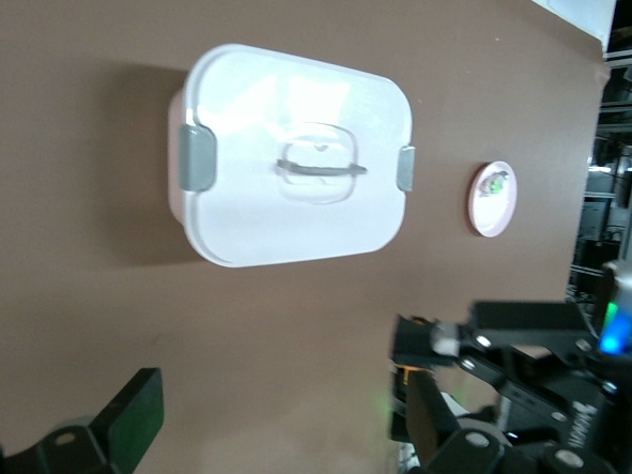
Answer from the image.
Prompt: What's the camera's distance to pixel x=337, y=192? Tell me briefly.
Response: Depth: 0.527 m.

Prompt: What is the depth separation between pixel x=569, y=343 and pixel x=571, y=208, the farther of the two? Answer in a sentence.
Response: My estimate is 1.042 m.

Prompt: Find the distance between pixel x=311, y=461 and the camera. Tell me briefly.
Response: Maybe 0.811 m.

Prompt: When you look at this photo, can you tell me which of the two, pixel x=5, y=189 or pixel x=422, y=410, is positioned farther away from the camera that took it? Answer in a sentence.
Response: That would be pixel x=5, y=189.

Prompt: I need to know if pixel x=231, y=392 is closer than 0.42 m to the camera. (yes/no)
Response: no

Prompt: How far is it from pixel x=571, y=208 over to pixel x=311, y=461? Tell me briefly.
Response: Best guess: 1.077 m.

